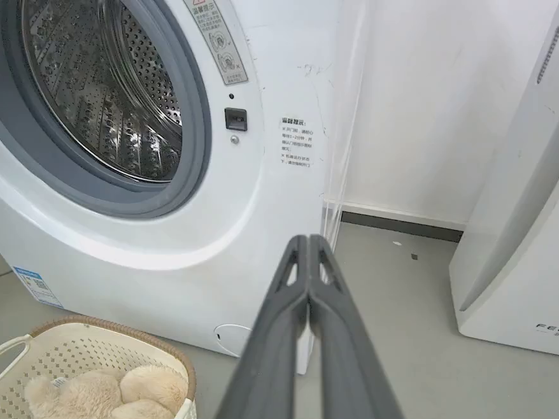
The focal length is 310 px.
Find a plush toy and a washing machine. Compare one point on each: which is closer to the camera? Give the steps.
Plush toy: pixel (72, 406), depth ~ 41.0 cm
Washing machine: pixel (129, 113), depth ~ 58.4 cm
Comparison: 41.0 < 58.4
Answer: plush toy
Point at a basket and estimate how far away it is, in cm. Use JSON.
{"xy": [78, 344], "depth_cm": 52.7}
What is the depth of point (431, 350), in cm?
65.3
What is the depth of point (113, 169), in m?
0.53
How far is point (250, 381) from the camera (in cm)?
6.1
